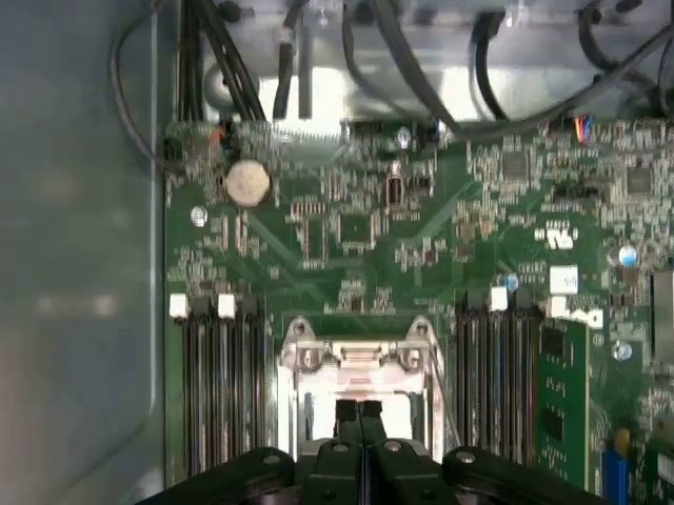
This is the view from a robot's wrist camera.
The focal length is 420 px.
Question: From where the camera stands, is the point at <397, 23> or the point at <548, 187> closer? Tell me briefly.
Answer: I'd say the point at <397, 23>.

Question: From where the camera stands, is the point at <16, 247> or the point at <340, 258> closer? Tell me briefly.
Answer: I'd say the point at <16, 247>.

Question: What's the as-the-crow-flies distance from the point at <397, 23> to the coin battery at <249, 183>? No need to be exact. Tell me briefly.
Answer: Roughly 0.09 metres.

